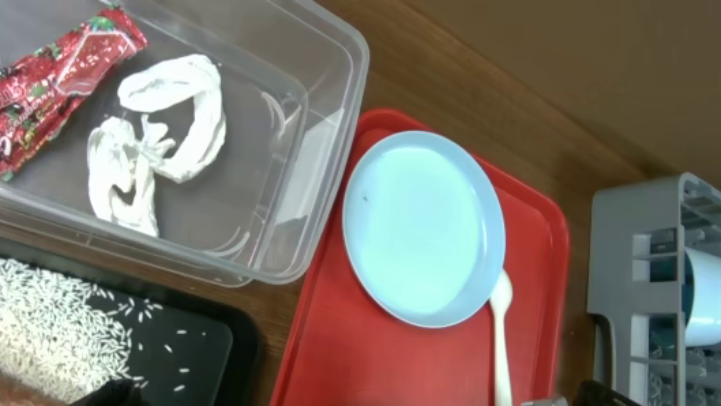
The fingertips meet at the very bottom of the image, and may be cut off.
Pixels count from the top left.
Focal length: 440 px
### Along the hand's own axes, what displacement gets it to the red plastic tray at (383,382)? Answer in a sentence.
It's 0.9 inches to the right, 8.1 inches down and 8.9 inches forward in the gripper's frame.

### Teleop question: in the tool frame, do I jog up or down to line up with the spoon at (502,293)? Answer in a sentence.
To aim directly at the spoon at (502,293), the end effector must shift, in its own frame, down.

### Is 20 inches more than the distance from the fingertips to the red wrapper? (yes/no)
yes

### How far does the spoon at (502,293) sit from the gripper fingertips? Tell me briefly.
Approximately 15.5 inches.

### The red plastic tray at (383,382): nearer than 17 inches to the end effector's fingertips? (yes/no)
yes

